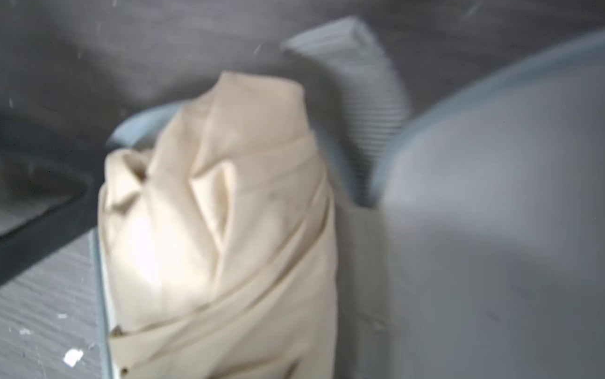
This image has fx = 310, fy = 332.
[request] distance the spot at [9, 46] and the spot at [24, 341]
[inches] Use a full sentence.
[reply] The spot at [9, 46] and the spot at [24, 341] are 5 inches apart.
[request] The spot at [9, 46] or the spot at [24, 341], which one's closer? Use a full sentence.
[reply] In this photo, of the spot at [24, 341] and the spot at [9, 46], the one closer to the camera is the spot at [9, 46].
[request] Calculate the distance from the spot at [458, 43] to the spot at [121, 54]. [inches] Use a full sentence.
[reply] The distance of the spot at [458, 43] from the spot at [121, 54] is about 4 inches.
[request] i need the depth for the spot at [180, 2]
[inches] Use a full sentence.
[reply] From the viewpoint of this photo, the spot at [180, 2] is 4 inches away.
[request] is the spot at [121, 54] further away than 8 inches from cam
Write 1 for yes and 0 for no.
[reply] 0
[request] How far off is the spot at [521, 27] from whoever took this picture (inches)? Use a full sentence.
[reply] Seen from the camera, the spot at [521, 27] lies at a depth of 4 inches.
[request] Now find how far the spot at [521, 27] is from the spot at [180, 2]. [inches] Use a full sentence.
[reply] A string stretched from the spot at [180, 2] to the spot at [521, 27] would measure 4 inches.
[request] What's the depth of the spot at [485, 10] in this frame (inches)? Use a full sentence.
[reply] The range from the camera to the spot at [485, 10] is 4 inches.
